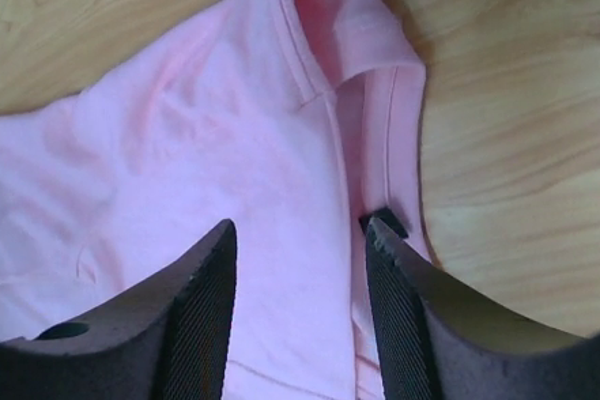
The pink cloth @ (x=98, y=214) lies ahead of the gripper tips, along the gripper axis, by 9.1 centimetres.
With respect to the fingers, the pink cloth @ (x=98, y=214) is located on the left.
